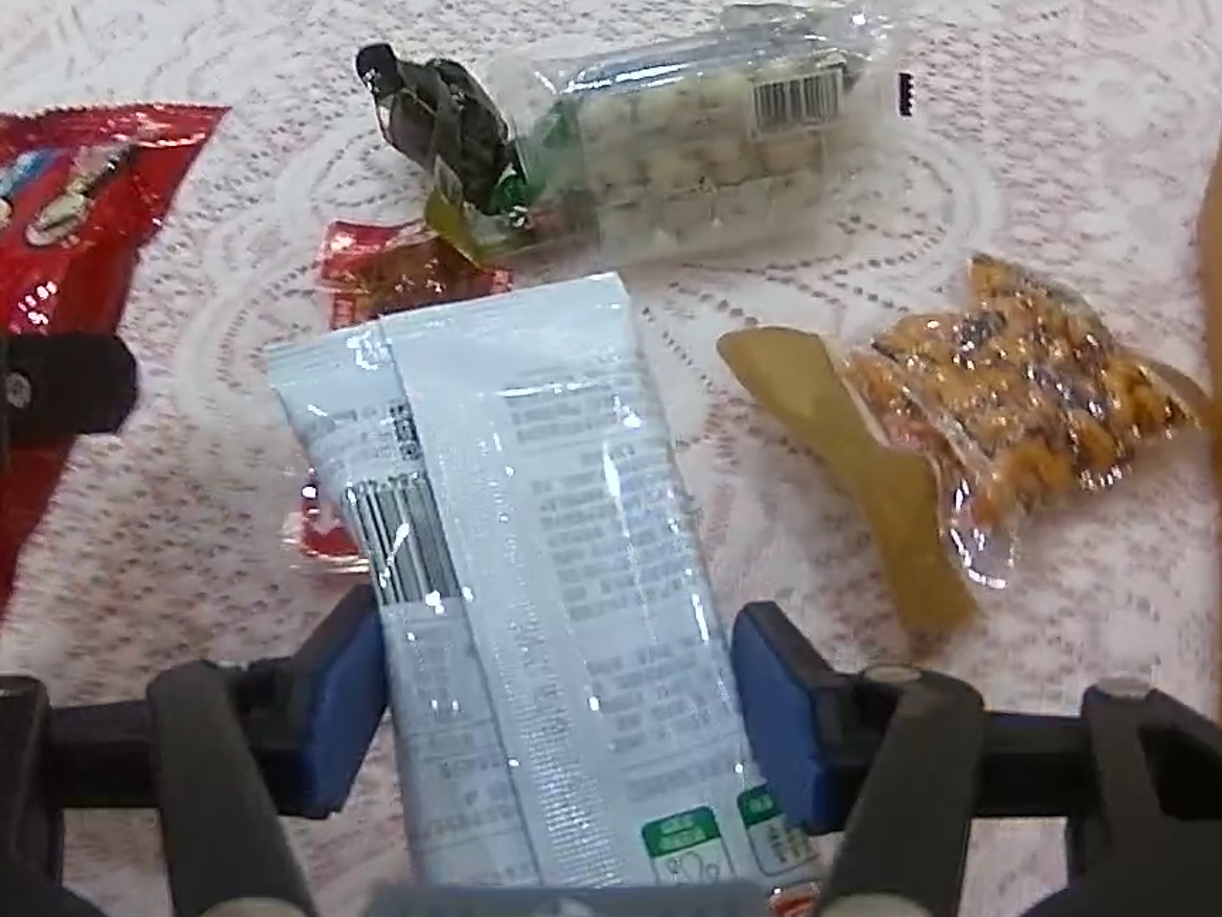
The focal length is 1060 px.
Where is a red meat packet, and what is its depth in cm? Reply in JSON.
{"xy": [395, 270], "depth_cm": 31.7}
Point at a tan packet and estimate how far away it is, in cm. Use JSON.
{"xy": [869, 449], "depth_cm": 23.8}
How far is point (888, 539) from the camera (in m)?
0.22
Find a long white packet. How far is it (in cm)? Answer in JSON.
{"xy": [529, 491], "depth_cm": 14.6}
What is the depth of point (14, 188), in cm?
19.7
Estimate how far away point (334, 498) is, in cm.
14.5
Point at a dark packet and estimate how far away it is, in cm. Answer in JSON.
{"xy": [441, 116], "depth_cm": 31.2}
